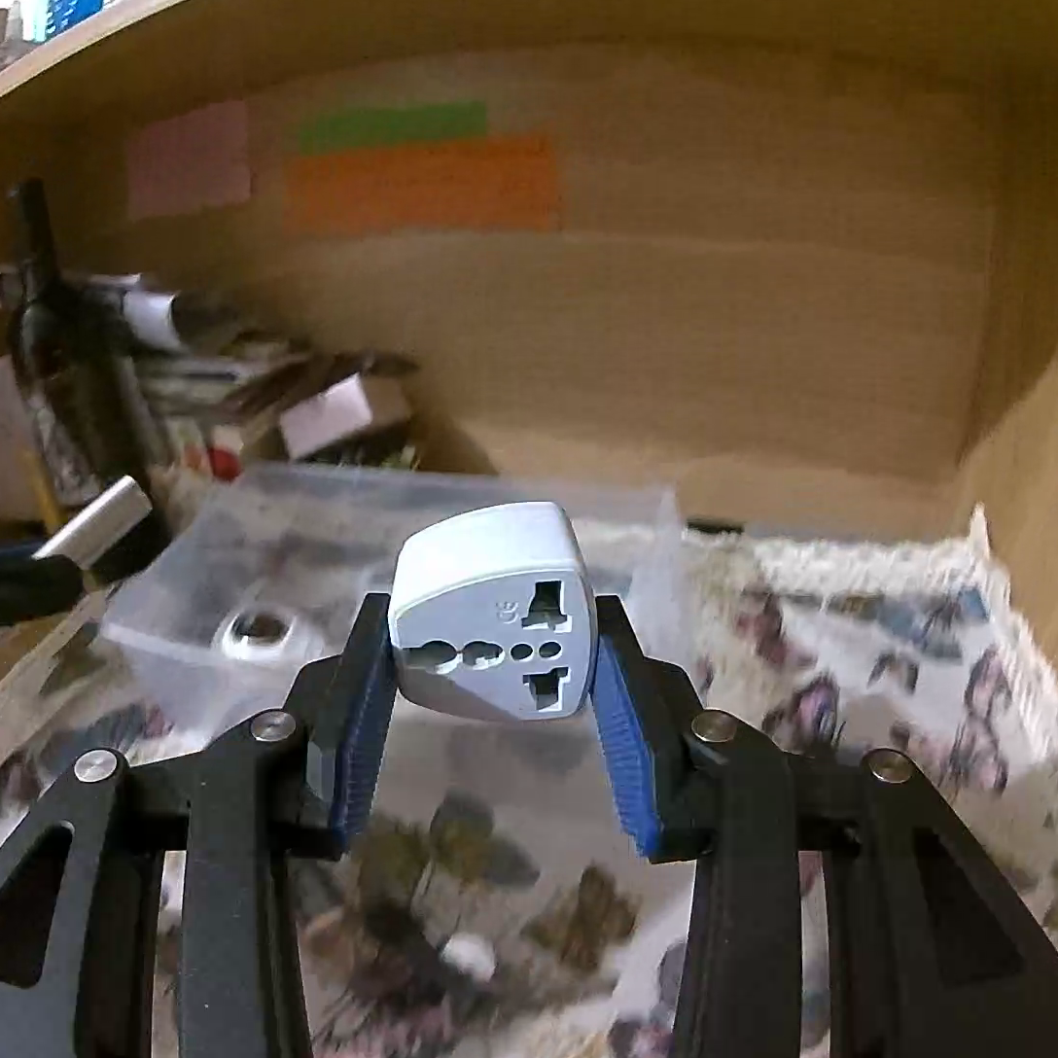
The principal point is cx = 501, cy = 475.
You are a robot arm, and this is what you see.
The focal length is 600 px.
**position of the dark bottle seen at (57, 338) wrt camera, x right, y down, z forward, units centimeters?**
-26.9, -8.1, 30.1

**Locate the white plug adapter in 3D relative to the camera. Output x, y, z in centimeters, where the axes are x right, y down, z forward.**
0.1, 2.1, 10.1

